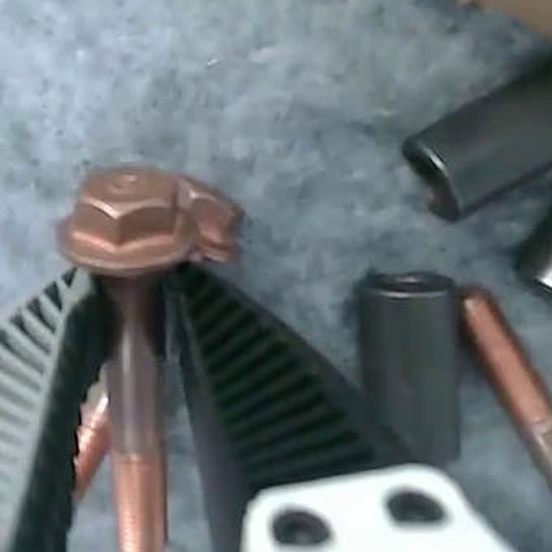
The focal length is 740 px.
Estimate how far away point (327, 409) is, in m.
0.091
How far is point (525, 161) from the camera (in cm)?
12.2
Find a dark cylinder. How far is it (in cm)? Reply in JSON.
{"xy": [528, 125], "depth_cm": 12.1}
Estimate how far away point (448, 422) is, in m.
0.126
